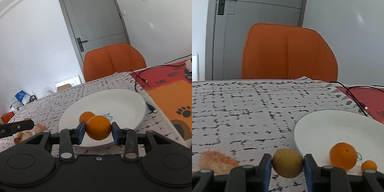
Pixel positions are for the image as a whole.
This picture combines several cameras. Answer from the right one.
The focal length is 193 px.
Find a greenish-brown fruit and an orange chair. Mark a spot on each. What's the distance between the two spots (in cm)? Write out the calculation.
Greenish-brown fruit: at (287, 163), depth ≈ 13.7 cm
Orange chair: at (288, 54), depth ≈ 85.7 cm
Difference across the image ≈ 30.5 cm
Depth difference = 85.7 − 13.7 = 72.0 cm
Straight-line distance = √(difference across the image² + depth difference²) = √(30.5² + 72.0²) = 78.2 cm
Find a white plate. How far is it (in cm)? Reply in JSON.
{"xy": [311, 126], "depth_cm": 32.9}
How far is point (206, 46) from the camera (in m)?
1.494
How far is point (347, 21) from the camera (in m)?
1.167
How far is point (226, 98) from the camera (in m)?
0.420
